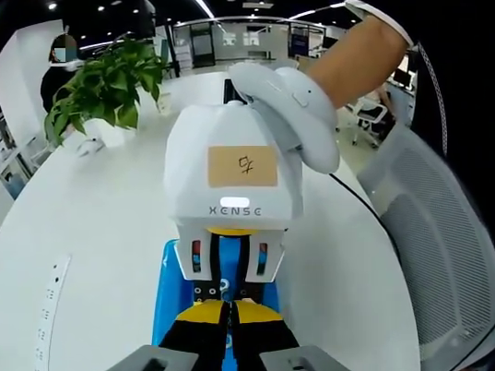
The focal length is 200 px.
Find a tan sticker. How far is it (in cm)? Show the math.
Location: (233, 165)
Edge pixels: (208, 166), (276, 166)
Apparent span = 276 - 208 = 68 px
Physical span ≈ 2.5 cm
Depth = focal length * physical span / apparent span = 200 * 2.5 / 68 = 7.4 cm
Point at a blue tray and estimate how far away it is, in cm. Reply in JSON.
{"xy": [175, 291], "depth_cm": 21.2}
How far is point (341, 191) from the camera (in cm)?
32.6
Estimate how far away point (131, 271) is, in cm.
25.1
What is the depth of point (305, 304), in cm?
20.7
